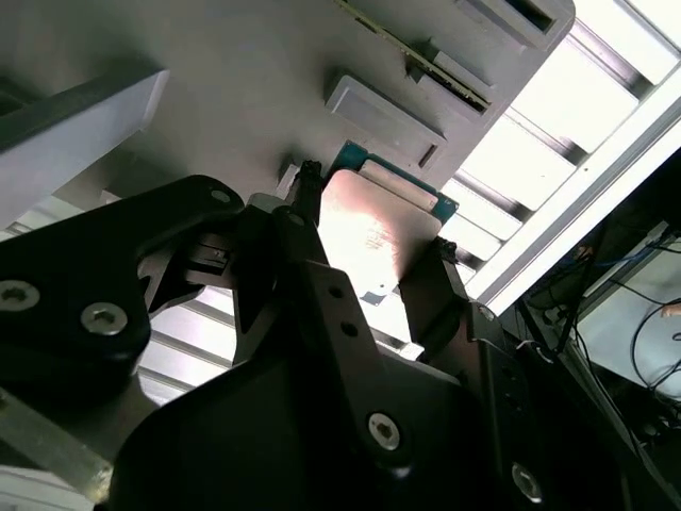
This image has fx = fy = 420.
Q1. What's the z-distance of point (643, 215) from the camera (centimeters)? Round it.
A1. approximately 113 centimeters

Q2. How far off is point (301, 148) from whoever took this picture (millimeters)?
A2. approximately 209 millimeters

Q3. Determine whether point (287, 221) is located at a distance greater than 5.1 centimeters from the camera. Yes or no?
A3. yes

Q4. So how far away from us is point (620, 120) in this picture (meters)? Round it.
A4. approximately 0.21 meters

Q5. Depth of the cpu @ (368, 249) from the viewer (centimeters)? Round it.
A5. approximately 15 centimeters

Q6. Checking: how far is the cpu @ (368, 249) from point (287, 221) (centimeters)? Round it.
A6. approximately 5 centimeters

